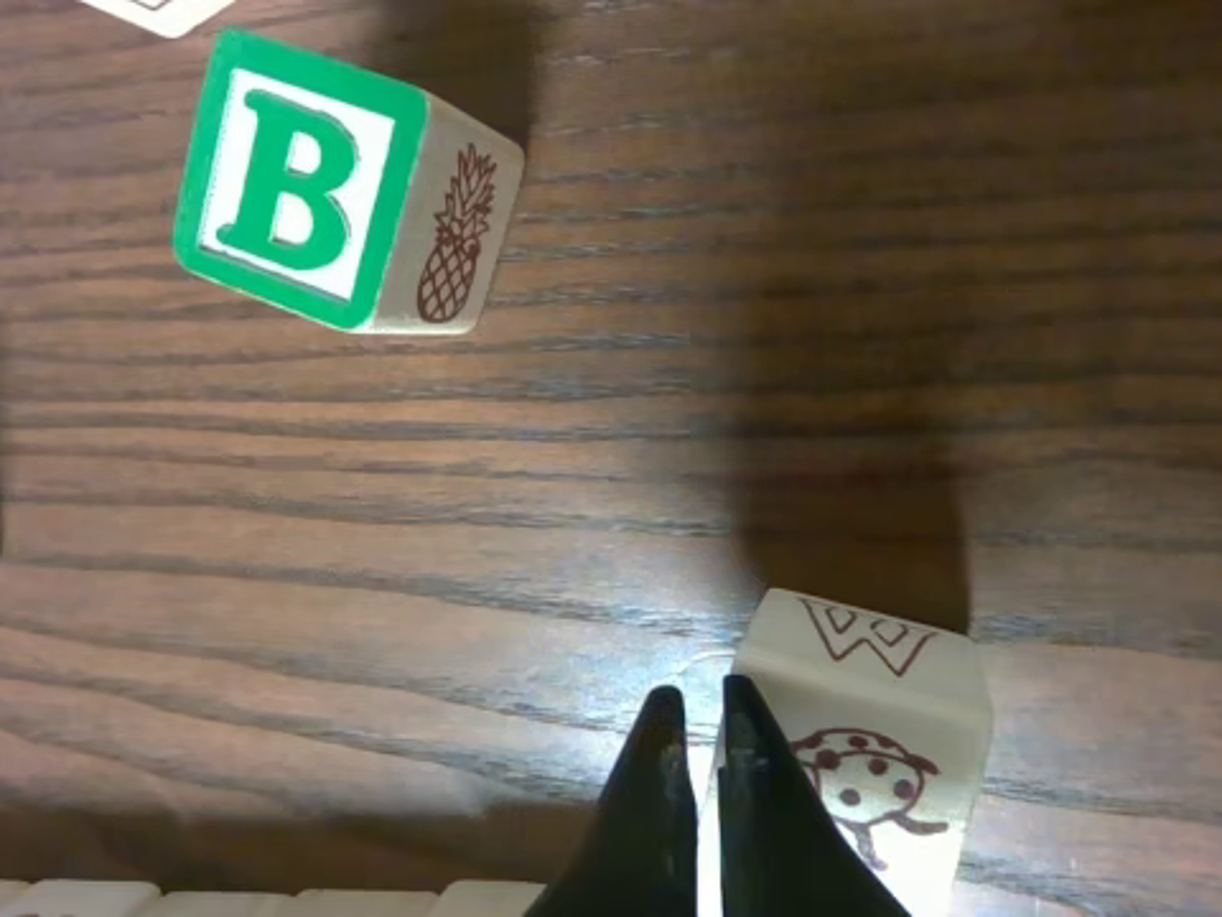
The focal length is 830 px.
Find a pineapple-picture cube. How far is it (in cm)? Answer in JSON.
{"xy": [352, 182], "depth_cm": 9.9}
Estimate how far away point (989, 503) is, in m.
0.118
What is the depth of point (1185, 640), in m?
0.115
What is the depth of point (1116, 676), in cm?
11.7
